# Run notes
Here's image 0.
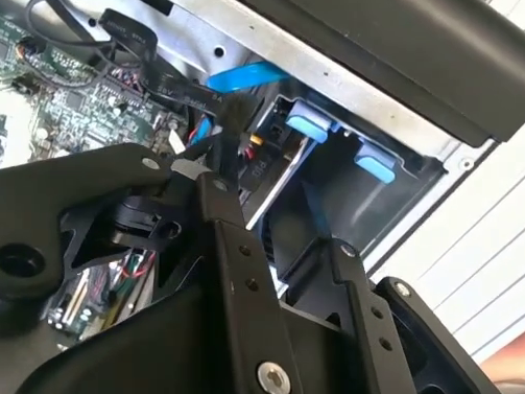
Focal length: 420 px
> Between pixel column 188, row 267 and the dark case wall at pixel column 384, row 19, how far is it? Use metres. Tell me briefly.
About 0.096 meters apart.
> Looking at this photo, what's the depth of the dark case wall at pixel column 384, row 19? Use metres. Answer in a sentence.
That's 0.129 meters.
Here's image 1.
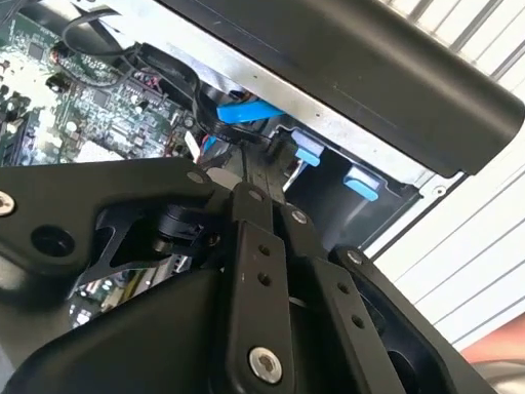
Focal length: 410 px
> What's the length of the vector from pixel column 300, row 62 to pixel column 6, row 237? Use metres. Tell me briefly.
approx 0.114 meters
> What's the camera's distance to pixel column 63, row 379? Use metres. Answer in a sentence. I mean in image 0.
Its depth is about 0.057 meters.
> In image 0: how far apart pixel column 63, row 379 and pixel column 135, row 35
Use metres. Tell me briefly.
Estimated: 0.136 meters.
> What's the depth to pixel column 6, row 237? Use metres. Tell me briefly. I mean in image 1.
Somewhere near 0.064 meters.
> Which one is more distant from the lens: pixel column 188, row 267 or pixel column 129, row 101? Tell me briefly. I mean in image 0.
Pixel column 129, row 101, I'd say.
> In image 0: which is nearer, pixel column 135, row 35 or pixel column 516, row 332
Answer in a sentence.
The closer one is pixel column 135, row 35.
